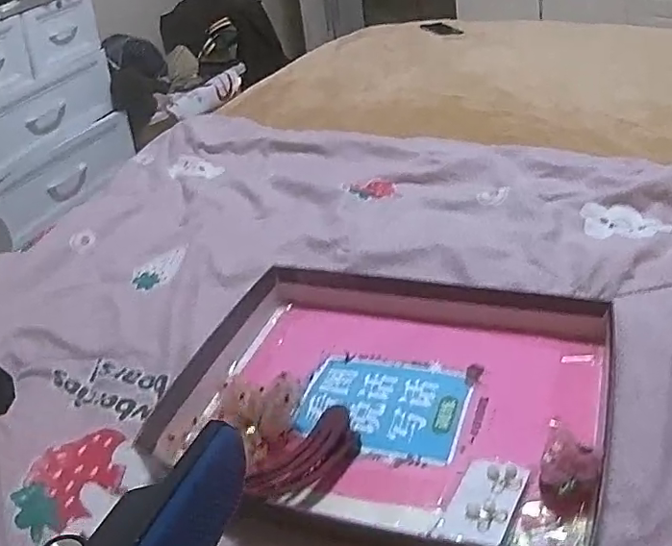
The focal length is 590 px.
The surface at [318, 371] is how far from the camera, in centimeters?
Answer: 47.1 cm
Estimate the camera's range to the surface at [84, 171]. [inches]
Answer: 63.4 in
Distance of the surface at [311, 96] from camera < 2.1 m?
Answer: Yep
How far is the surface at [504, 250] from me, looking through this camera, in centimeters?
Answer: 54.9 cm
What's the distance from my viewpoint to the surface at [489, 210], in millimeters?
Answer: 616 mm
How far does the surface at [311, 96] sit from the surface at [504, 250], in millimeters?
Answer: 701 mm
